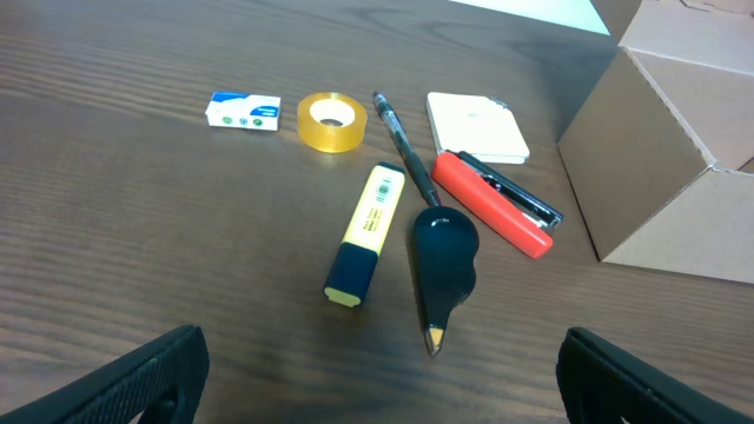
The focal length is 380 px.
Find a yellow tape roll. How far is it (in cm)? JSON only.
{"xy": [331, 113], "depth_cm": 31.1}
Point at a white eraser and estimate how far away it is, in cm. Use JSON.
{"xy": [237, 110], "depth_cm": 29.3}
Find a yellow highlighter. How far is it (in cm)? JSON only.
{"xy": [346, 284], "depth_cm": 21.6}
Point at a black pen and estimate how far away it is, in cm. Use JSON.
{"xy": [385, 112], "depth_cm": 33.3}
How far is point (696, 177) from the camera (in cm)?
21.2
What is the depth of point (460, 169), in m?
0.284
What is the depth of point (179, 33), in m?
0.369
